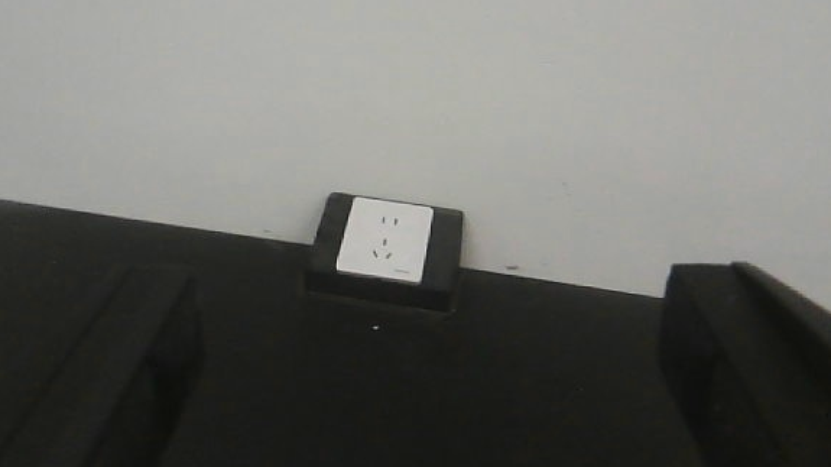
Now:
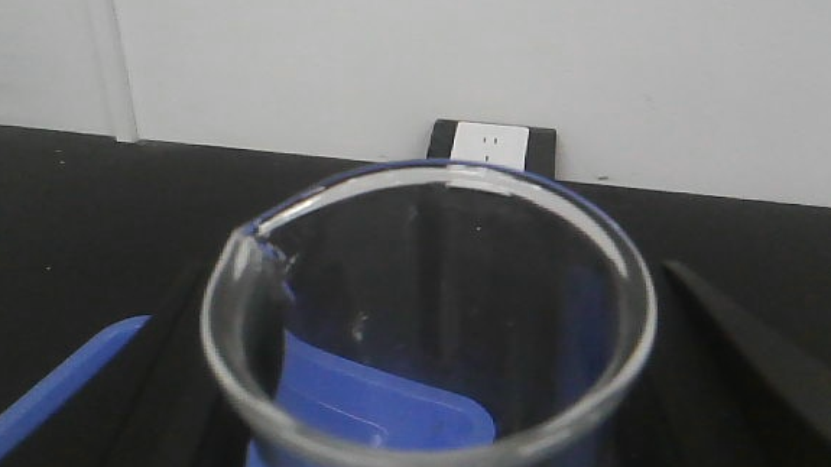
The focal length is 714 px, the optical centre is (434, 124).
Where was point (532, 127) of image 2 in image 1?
[436, 208]
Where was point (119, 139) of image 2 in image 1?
out of view
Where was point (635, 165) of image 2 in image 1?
[545, 254]
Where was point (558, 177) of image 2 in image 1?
[463, 263]
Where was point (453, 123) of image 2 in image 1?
[348, 198]
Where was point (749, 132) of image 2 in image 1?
[666, 225]
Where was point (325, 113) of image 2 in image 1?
[203, 178]
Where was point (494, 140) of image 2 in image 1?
[394, 221]
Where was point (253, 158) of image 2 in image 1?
[112, 227]
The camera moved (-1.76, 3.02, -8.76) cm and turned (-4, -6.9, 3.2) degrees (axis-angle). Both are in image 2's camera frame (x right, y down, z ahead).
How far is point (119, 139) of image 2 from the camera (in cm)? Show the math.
Match in image 1: out of view, so can't triangulate
Depth ≈ 99.3 cm
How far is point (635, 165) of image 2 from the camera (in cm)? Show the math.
Match in image 1: (545, 254)
Lens distortion: small
Without the rotation = (545, 254) rotated by (4, 6.9, -3.2) degrees = (639, 197)
Disparity in y = 197 − 165 = 32 px
Pixels from centre = 197 − 124 = 73 px
Depth = (focal length × move down − pixels from centre × move ahead) ÷ disparity = (714 × 3.02 − 73 × (-8.76)) ÷ 32 = (2156.28 − (-639.48)) ÷ 32 = 2795.76 ÷ 32 = 87.4 cm
